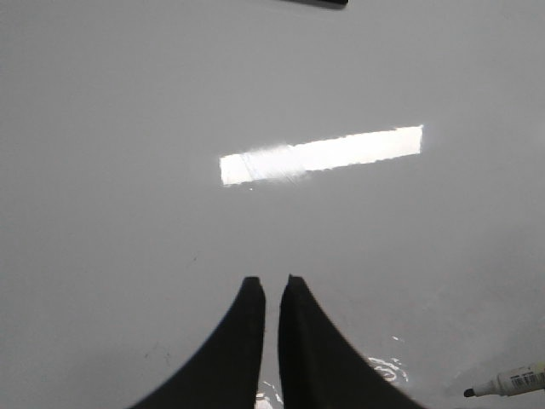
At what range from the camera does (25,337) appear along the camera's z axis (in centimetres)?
28.5

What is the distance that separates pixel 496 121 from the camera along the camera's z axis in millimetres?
400

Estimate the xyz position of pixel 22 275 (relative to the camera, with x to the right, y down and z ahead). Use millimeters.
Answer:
(-179, 63, 304)

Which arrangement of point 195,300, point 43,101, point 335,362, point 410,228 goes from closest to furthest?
1. point 335,362
2. point 195,300
3. point 410,228
4. point 43,101

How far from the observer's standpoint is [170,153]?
0.359 meters

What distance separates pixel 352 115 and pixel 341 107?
0.013 metres

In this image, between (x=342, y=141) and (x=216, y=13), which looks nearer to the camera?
(x=342, y=141)

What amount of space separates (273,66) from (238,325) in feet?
1.166

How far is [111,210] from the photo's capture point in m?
0.332

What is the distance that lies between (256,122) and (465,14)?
0.269 m

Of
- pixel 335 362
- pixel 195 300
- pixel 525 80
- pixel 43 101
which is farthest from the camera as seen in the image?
pixel 525 80

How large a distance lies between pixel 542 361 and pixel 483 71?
27.2 centimetres

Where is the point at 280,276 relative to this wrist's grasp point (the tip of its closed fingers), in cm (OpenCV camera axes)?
(0.6, 3.4, 19.9)

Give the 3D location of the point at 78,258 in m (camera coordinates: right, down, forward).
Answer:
(-0.144, 0.053, 0.313)

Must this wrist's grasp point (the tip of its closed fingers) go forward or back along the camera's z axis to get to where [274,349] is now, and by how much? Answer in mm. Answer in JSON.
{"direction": "forward", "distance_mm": 177}

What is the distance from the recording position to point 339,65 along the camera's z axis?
1.366ft

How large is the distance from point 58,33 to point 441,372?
441 millimetres

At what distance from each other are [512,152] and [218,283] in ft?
0.942

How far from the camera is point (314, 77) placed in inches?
16.04

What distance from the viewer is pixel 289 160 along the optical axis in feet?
1.197

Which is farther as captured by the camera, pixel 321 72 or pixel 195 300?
pixel 321 72

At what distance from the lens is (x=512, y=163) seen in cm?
38.0

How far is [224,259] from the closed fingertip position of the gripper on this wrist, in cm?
20.8

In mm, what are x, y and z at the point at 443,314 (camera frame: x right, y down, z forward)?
(127, 95, 315)

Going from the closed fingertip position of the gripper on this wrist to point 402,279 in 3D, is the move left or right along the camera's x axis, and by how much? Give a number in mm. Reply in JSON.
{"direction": "right", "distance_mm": 100}

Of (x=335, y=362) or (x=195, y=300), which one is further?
(x=195, y=300)

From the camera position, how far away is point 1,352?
0.916ft
